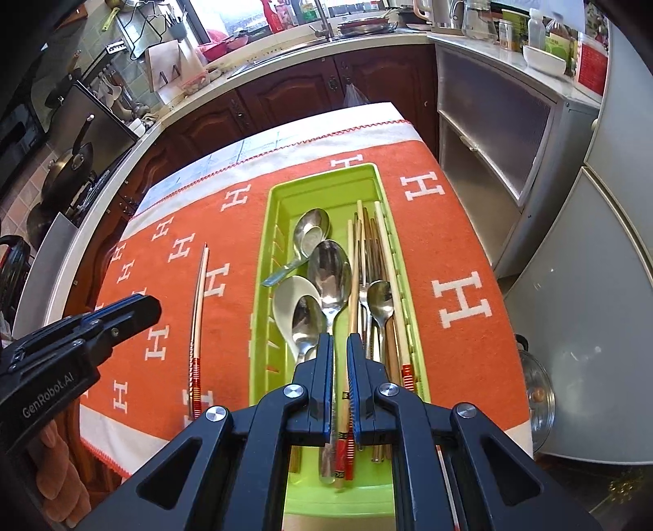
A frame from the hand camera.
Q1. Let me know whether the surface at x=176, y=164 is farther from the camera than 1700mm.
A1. nope

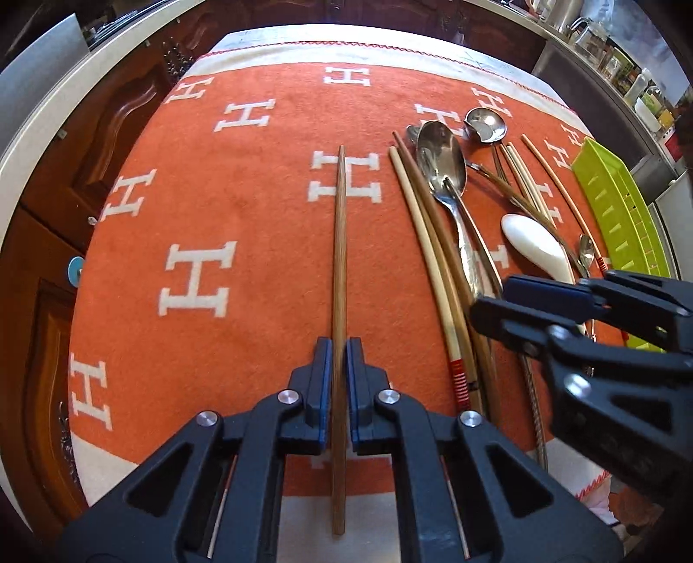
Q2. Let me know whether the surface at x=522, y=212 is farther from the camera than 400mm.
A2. nope

